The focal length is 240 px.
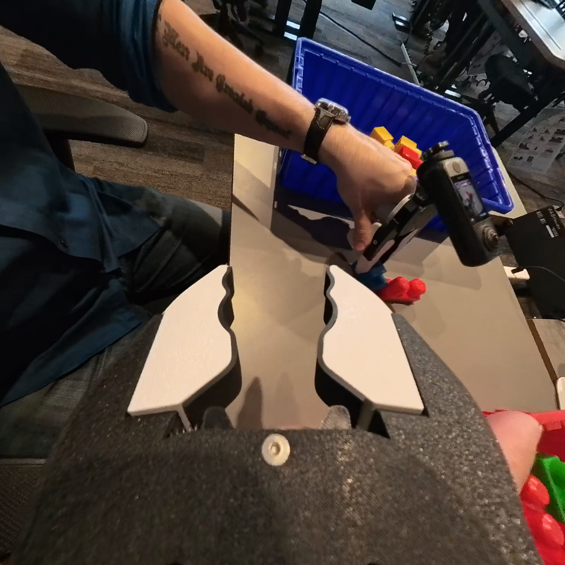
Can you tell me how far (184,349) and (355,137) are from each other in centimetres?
29.1

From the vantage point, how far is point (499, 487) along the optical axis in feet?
0.156

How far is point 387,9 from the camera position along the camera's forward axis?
3.104 meters

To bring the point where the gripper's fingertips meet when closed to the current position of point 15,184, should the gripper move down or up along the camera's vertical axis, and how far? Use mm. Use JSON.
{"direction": "up", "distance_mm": 101}

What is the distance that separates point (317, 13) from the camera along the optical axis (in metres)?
1.266

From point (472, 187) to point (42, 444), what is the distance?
604 millimetres

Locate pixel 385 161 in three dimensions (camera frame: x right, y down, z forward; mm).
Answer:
(118, -139, 271)

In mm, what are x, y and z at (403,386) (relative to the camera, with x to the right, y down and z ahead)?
(34, 29, 66)

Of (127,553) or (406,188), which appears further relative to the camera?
(406,188)

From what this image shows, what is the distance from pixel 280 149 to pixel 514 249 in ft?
2.023

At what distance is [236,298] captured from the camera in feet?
1.073

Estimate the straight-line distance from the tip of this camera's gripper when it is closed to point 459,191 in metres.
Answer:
0.215

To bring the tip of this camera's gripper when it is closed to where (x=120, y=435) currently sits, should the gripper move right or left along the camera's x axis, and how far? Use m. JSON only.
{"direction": "left", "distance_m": 0.036}

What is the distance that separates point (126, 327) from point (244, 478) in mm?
459

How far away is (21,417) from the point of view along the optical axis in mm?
306

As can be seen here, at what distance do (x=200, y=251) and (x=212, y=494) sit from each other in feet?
1.751

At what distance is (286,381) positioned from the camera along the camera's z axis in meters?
0.305

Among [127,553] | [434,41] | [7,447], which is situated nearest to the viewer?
[127,553]

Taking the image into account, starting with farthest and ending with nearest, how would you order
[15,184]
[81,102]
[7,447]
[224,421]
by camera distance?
[81,102]
[7,447]
[15,184]
[224,421]

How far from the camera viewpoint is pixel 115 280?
413mm

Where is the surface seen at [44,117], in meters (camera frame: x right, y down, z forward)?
(-0.388, -0.269, 0.387)

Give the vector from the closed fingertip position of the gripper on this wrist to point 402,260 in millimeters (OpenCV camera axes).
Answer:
(224, -33, 296)

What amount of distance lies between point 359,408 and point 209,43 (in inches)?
14.33

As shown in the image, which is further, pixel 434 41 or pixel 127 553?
pixel 434 41

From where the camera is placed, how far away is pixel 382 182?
0.905 ft

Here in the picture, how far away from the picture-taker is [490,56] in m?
2.189

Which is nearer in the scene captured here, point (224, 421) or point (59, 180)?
point (224, 421)
